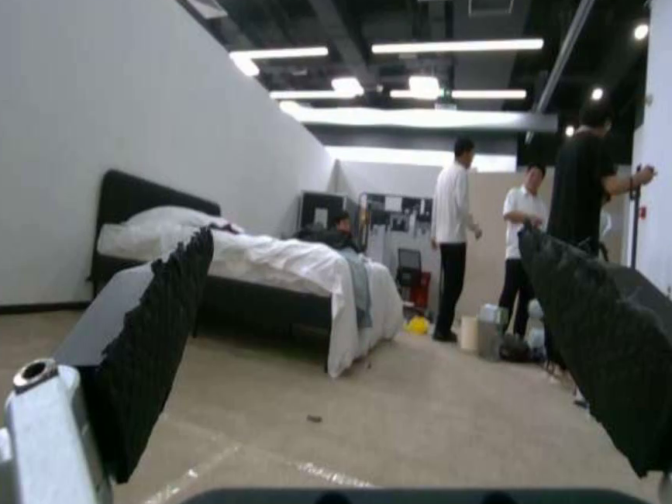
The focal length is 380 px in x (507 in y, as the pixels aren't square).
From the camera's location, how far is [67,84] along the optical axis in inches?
100.04

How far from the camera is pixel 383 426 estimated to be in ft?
5.048

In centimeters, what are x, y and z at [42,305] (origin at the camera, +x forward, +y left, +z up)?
(248.3, 194.0, -26.7)

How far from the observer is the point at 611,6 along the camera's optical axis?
17.290 ft

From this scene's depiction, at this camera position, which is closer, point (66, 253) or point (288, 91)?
point (66, 253)

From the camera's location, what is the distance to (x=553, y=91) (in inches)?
271.95

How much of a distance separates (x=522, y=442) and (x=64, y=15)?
10.842ft

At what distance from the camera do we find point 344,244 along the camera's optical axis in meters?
2.705

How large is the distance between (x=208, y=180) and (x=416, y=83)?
5.161 metres

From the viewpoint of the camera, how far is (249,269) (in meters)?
2.389

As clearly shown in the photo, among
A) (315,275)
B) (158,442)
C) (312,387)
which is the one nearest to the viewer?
(158,442)

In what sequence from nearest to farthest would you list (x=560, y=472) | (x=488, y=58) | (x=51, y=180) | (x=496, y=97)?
(x=560, y=472), (x=51, y=180), (x=488, y=58), (x=496, y=97)

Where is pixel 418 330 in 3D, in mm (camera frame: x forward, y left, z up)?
(4202, -918, -653)

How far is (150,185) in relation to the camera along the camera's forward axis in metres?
3.178

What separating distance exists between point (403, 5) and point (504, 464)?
20.102ft

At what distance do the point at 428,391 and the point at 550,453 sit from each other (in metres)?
0.686

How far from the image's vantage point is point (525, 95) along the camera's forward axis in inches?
299.49

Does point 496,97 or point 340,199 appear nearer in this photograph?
point 340,199

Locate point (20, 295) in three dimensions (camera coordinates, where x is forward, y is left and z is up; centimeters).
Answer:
(235.6, 197.7, -20.6)

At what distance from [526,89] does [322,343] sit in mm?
6805

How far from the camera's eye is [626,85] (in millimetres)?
6732

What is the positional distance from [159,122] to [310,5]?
158.65 inches
